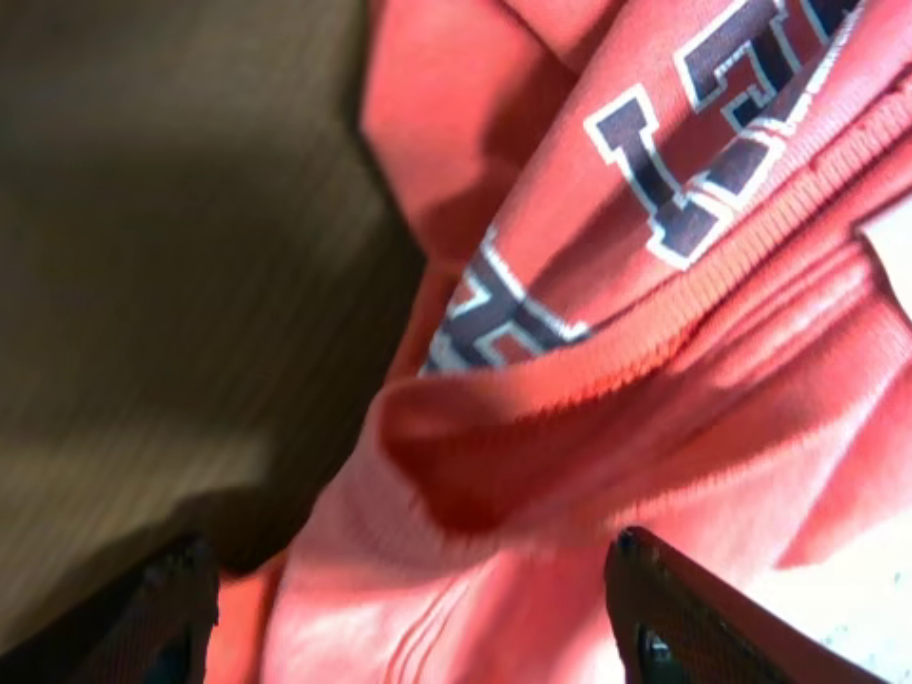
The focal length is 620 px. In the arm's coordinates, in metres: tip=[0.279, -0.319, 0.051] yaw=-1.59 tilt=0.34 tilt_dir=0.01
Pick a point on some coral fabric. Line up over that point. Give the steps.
Coral fabric: at (667, 373)
Going straight down, the gripper lands at: (409, 496)
Offset right in the picture ≈ 0.049 m
Offset up in the picture ≈ 0.026 m
Picture right, in the arm's axes = (cos(yaw), sin(yaw)) = (cos(-1.59), sin(-1.59)) = (-0.019, -1.000)
Picture up, in the arm's axes = (-sin(yaw), cos(yaw)) = (1.000, -0.019)
Move = offset right · picture right + offset up · picture up = 0.049 · (-0.019, -1.000) + 0.026 · (1.000, -0.019) = (0.025, -0.049) m
Goal = tip + move = (0.279, -0.319) + (0.025, -0.049) = (0.304, -0.368) m
Length of the move = √(0.025² + (-0.049)²) = 0.055 m
Already lined up (within 0.02 m)? 0.055 ≥ 0.02, so no
